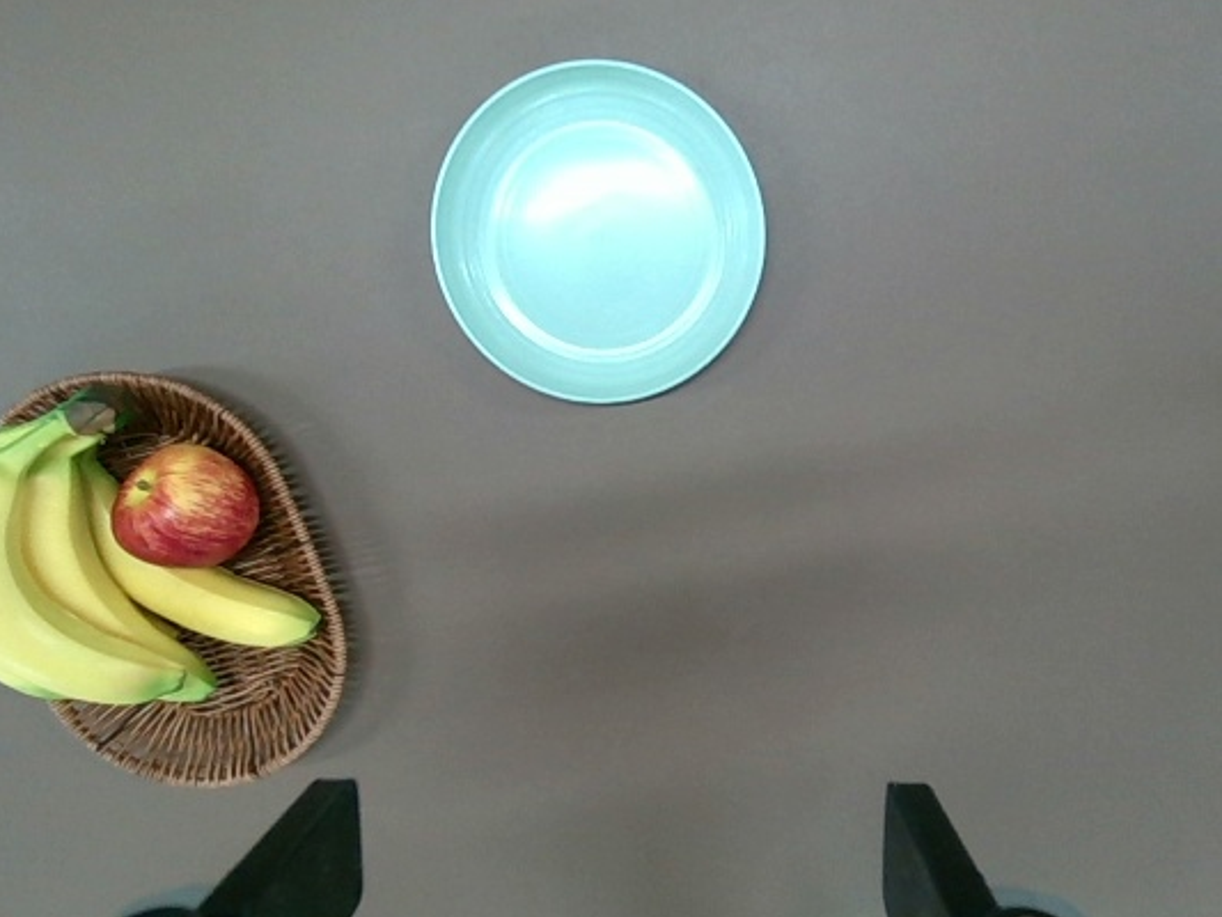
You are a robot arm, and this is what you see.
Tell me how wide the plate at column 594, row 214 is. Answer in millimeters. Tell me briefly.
About 197 mm across.
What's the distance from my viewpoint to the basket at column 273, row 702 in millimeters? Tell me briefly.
598 mm.
